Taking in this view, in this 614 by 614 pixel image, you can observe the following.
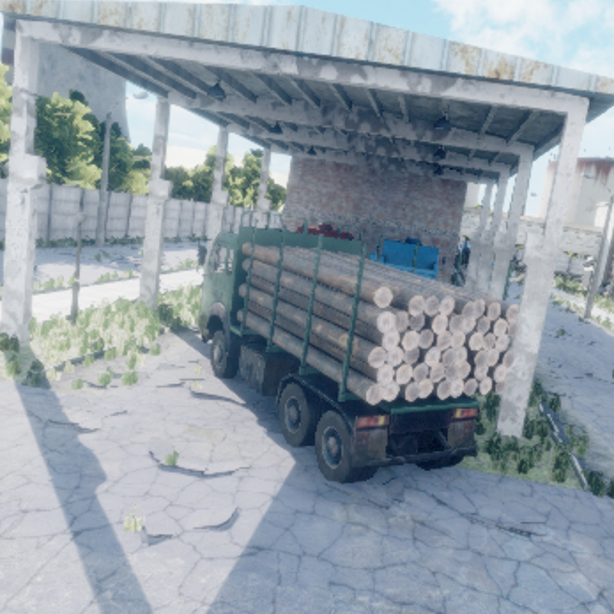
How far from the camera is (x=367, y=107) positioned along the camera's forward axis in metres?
19.9

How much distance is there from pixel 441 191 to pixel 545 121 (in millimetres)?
17592

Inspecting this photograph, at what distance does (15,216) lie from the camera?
1527 cm

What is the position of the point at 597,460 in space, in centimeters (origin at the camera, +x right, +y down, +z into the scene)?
(669, 353, 1223)

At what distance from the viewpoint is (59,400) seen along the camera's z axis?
479 inches

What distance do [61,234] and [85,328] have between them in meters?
24.1

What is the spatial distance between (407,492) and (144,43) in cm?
1170

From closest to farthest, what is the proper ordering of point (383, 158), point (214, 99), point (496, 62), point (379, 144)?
point (496, 62), point (214, 99), point (379, 144), point (383, 158)

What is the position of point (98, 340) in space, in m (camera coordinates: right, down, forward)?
(-5.52, 0.91, 16.19)

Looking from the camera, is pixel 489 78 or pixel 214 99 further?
pixel 214 99

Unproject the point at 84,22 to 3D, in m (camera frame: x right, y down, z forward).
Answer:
(-4.98, -6.52, 13.75)

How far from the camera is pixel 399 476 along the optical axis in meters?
10.4

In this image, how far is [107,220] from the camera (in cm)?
4332

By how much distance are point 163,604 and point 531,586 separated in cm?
479

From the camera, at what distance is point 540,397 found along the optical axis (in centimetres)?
1639

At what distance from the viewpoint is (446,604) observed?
697cm

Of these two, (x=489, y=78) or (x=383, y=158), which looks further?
(x=383, y=158)

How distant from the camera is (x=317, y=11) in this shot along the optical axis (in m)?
12.5

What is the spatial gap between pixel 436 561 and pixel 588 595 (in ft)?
6.96

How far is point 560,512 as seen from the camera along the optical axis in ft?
31.6

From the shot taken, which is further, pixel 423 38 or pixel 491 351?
pixel 423 38

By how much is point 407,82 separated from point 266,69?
3294mm

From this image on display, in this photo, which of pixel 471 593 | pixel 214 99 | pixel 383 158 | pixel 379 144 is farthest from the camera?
pixel 383 158
